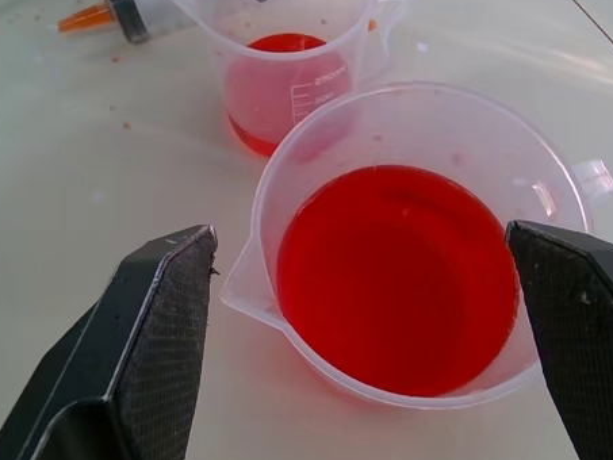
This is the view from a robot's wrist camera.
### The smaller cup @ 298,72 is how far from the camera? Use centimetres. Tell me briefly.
Its depth is about 21.1 cm.

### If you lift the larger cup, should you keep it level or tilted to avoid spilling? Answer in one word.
Level

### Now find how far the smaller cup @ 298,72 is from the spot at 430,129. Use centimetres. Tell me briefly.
Somewhere around 6.0 cm.

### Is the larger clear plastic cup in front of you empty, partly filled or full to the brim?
Partly filled with liquid

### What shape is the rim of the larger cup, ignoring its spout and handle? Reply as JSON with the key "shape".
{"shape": "round"}

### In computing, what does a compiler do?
Translates source code into machine code

